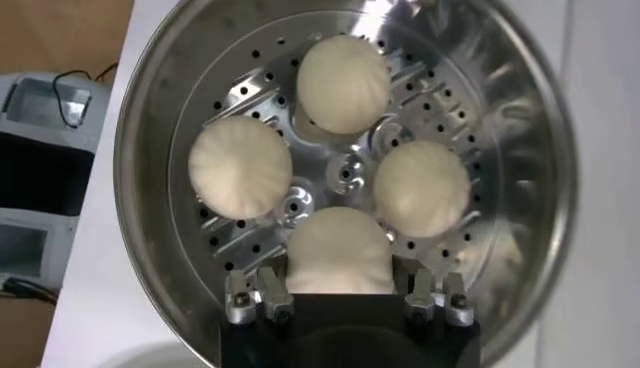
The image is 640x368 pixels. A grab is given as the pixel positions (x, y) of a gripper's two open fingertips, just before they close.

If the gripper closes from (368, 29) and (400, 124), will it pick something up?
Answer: No

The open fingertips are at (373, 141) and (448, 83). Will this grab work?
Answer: No

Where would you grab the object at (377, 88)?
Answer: [[290, 69], [393, 113]]

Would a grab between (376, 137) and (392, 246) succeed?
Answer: No

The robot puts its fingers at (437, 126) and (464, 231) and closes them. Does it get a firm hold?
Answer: No

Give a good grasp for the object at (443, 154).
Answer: [[404, 134], [428, 246]]

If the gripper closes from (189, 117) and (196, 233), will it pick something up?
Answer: No

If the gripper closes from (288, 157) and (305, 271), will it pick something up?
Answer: No

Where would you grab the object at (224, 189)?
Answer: [[236, 227], [247, 113]]

